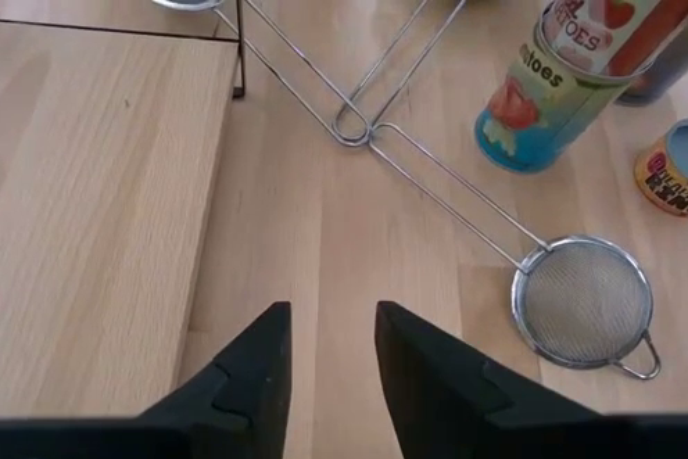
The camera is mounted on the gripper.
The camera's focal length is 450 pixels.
Which side of the gripper, from the camera's view, would a correct description put the yellow label at (658,178) on, left or right?

right

If I drag the labelled tomato can at (549,96) straight away from the yellow label at (658,178), which way does it move in the image, left or right?

left

If a printer prints this photo starting from its top edge, which of the labelled tomato can at (549,96) or the strainer at (584,300) gets printed first?

the labelled tomato can

Which image direction, left or right, takes a centred tool away from the labelled tomato can at (549,96)?

left

